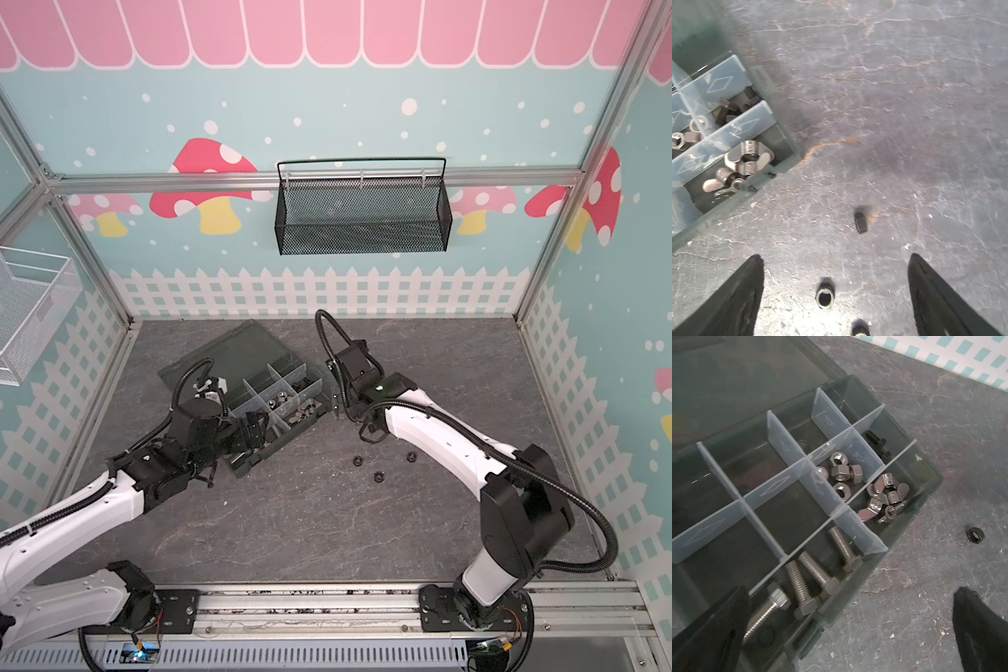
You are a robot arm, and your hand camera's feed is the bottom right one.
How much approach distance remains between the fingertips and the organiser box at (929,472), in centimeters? 21.1
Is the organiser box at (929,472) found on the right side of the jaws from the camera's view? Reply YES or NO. YES
